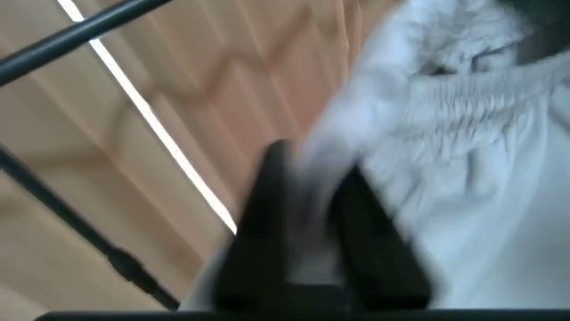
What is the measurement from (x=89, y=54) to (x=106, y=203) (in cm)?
28.9

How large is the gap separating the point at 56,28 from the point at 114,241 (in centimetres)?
40.5

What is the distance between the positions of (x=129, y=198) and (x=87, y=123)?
0.179 m

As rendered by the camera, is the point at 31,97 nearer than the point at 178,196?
Yes

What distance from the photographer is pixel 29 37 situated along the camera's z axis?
0.456m

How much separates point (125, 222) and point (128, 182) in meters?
0.086

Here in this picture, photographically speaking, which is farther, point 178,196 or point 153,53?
point 178,196

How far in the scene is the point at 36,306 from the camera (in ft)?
1.884

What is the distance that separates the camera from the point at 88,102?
1.714ft

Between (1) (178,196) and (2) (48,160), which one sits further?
(1) (178,196)

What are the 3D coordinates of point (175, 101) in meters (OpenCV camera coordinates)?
(-0.197, -0.109, 0.555)

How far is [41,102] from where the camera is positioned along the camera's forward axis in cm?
50.0

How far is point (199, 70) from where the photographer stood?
0.574 meters

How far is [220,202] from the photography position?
68.3 centimetres

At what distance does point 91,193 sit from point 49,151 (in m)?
0.107

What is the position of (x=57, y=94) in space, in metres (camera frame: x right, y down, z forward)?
(-0.385, -0.111, 0.509)

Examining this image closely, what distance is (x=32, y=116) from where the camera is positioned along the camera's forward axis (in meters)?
0.492

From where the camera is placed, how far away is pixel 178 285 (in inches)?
29.62

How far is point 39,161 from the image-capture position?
50.3cm

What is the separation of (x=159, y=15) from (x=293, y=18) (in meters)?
0.260

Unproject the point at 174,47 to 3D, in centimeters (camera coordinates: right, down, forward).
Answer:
(-19.4, -20.5, 54.1)
